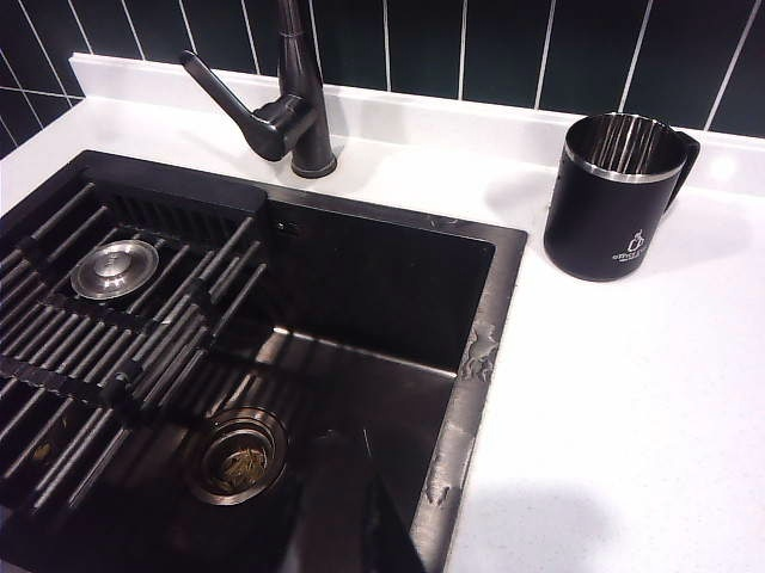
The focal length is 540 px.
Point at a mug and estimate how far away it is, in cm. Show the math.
Position in the image: (619, 188)
Endpoints: (568, 272), (645, 117)
Size in the image = √((645 − 568)² + (272 − 117)²) = 173 px
Actual size ≈ 13.2 cm
Distance = focal length × actual size / size in the image = 540 × 13.2 / 173 = 41.2 cm
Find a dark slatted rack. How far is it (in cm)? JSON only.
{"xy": [115, 387], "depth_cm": 41.3}
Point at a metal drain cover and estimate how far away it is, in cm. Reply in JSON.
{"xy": [121, 265], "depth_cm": 56.4}
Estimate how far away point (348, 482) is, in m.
0.56
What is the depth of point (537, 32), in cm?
48.9
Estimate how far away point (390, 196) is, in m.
0.55
